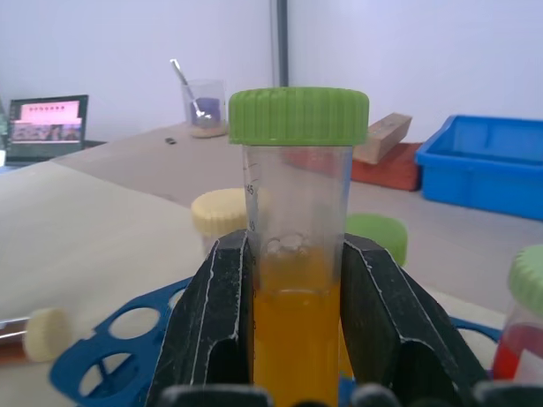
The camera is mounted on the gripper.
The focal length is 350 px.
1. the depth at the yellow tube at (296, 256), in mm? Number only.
80
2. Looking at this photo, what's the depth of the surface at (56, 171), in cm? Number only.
57
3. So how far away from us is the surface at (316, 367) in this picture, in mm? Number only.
89
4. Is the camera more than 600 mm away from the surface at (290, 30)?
Yep
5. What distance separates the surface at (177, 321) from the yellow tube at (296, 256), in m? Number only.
0.03
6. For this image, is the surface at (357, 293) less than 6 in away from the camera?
Yep
